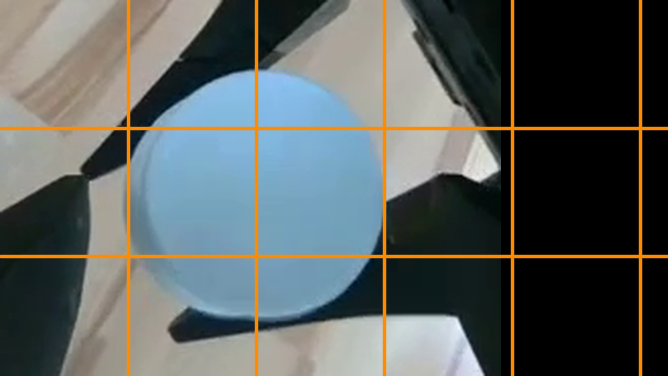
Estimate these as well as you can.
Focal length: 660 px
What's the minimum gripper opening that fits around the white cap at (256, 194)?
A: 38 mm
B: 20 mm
A
